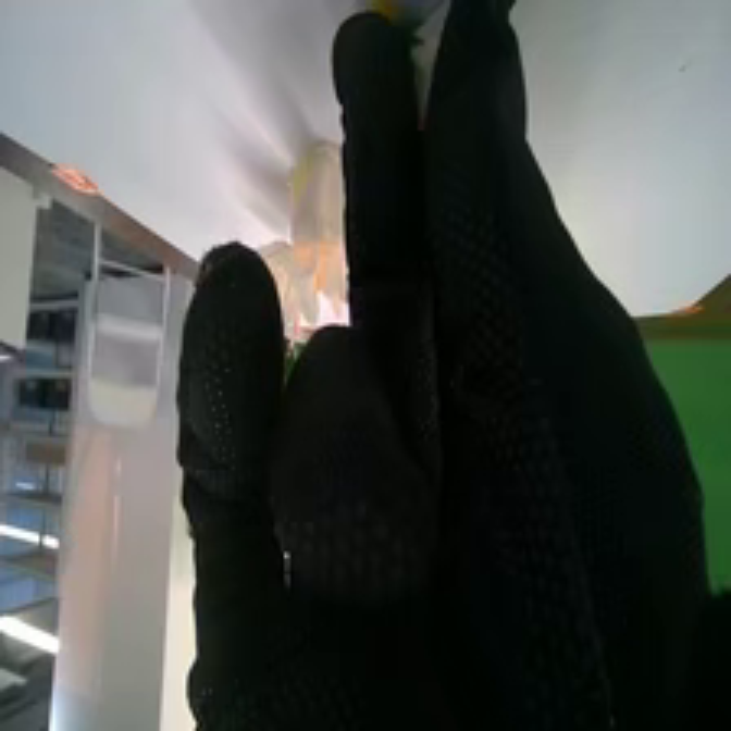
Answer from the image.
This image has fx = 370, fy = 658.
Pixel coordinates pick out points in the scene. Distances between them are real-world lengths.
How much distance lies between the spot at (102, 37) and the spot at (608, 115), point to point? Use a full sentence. The vector from the spot at (102, 37) to the spot at (608, 115) has a length of 15.3cm.
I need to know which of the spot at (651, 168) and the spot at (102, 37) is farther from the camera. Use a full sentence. Seen from the camera, of the spot at (651, 168) and the spot at (102, 37) the further one is the spot at (651, 168).
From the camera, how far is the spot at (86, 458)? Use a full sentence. Measured from the camera, the spot at (86, 458) is 274.3cm away.
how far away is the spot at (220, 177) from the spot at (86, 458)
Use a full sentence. Going straight from the spot at (86, 458) to the spot at (220, 177) covers 333.4cm.
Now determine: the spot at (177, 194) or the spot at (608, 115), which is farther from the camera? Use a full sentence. In terms of distance to the camera, between the spot at (177, 194) and the spot at (608, 115) the larger belongs to the spot at (177, 194).
